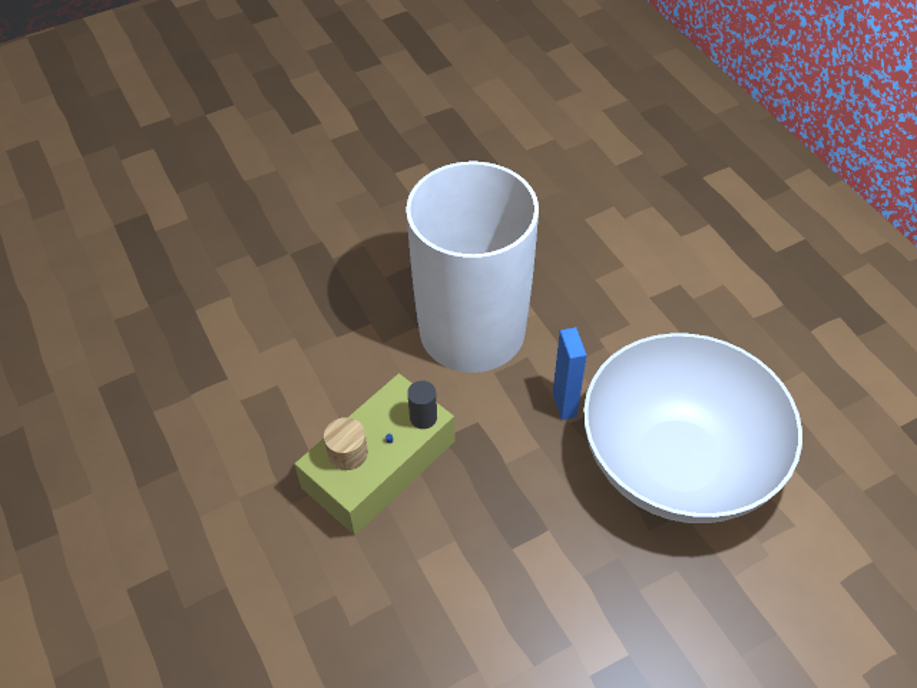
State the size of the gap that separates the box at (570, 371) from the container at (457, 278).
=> About 5 cm
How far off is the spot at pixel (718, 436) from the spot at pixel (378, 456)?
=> About 27 cm
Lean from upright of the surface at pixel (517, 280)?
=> About 1°
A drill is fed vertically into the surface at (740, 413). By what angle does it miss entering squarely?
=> About 45°
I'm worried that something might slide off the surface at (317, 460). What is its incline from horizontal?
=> About 0°
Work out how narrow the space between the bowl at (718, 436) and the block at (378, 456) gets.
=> About 10 cm
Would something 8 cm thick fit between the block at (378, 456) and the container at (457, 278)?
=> No
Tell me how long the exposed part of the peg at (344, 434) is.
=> About 3 cm
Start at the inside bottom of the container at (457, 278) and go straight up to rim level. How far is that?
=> About 15 cm
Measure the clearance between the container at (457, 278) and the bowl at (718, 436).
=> About 8 cm
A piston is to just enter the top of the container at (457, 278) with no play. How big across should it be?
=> About 9 cm
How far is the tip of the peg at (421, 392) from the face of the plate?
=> About 4 cm
